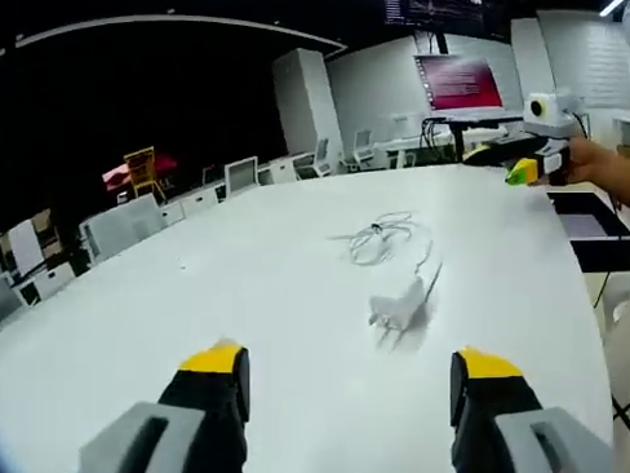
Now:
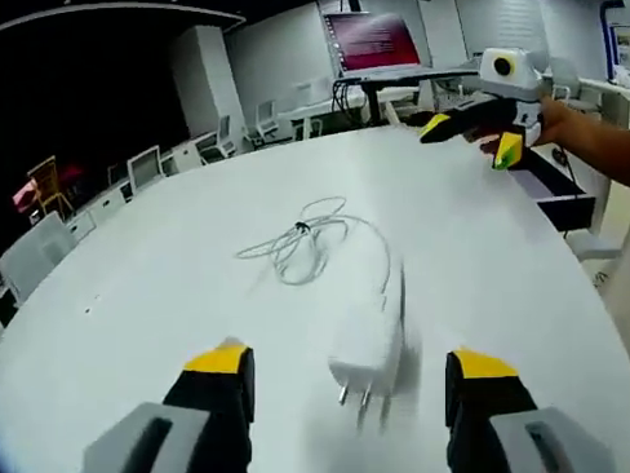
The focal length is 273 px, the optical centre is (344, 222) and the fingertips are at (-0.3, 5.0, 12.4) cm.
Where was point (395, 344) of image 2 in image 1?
[416, 292]
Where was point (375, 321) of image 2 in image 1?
[406, 277]
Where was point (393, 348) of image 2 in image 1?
[413, 292]
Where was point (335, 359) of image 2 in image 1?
[372, 295]
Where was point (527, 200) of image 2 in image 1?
[560, 231]
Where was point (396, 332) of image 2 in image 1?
[421, 287]
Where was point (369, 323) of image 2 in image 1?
[402, 278]
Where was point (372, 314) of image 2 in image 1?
[406, 272]
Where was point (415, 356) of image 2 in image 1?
[430, 311]
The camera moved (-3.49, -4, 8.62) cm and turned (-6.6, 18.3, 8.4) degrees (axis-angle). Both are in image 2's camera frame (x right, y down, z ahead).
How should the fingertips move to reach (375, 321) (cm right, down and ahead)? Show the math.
Match in image 1: (406, 277)
Lens distortion: small
With the camera's turn undone = (406, 277) rotated by (6.6, -18.3, -8.4) degrees = (322, 241)
Shift in y = 241 - 321 = -80 px
Pixels from centre = 241 - 222 = 19 px
Depth = (focal length * move down - pixels from centre * move ahead) / shift = (273 * (-4) - 19 * 8.62) / (-80) = (-1092 - 163.78) / (-80) = -1255.78 / (-80) = 15.7 cm
Right of the camera ≈ 1.8 cm
Down from the camera ≈ 5.9 cm
Offset = (right, down, depth) - fingertips = (1.8, 5.9, 15.7) - (-0.3, 5.0, 12.4) = (2.1, 0.9, 3.3) cm
Between the fingers? no
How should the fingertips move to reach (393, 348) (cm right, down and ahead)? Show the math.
Match in image 1: (413, 292)
Lens distortion: too large to triangulate
Depth ≈ 13.4 cm
Right of the camera ≈ 2.6 cm
Down from the camera ≈ 6.7 cm
Offset = (right, down, depth) - fingertips = (2.6, 6.7, 13.4) - (-0.3, 5.0, 12.4) = (2.9, 1.7, 1.0) cm
Between the fingers? maybe
